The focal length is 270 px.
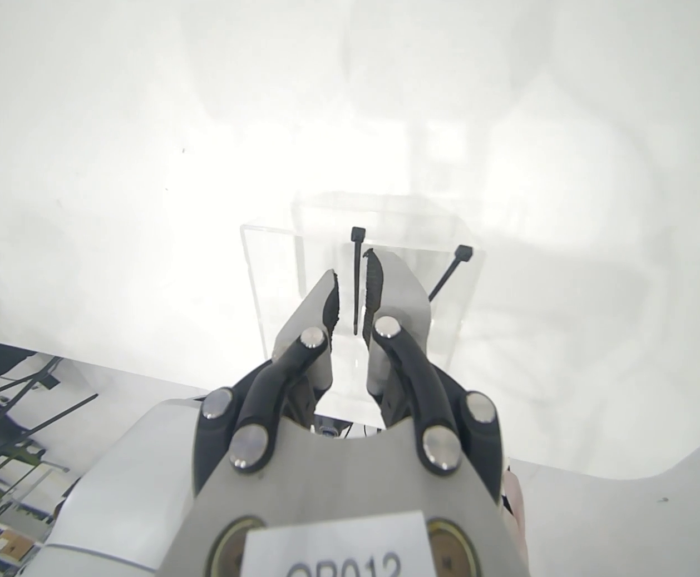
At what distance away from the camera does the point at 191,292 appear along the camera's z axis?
185 mm

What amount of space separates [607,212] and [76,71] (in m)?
0.26

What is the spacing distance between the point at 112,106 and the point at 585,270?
0.829 ft

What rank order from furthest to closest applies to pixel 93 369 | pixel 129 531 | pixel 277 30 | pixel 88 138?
pixel 93 369
pixel 129 531
pixel 88 138
pixel 277 30

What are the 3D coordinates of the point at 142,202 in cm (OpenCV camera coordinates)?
(-12.9, -5.4, 15.3)

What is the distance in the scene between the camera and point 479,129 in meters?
0.10

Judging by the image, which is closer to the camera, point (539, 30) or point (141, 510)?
point (539, 30)

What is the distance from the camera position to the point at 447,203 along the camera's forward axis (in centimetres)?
11.4

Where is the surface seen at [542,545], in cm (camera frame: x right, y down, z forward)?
(148.2, 196.5, 199.2)

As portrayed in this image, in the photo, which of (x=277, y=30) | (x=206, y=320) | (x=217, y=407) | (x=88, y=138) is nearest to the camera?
(x=217, y=407)

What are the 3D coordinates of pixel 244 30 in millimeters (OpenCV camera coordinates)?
(-43, -106, 96)

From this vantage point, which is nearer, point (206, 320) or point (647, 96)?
point (647, 96)

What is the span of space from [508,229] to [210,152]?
0.15 m

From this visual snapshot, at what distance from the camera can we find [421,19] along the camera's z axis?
8.3cm

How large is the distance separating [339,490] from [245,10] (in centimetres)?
16.5

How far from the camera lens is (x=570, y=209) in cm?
10.4

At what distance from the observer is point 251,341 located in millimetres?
197

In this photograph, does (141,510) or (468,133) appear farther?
(141,510)

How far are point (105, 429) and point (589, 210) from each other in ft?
12.10

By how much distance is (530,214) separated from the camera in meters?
0.11

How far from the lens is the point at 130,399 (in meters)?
2.05

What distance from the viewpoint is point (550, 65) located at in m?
0.08

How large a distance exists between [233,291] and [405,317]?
130 millimetres
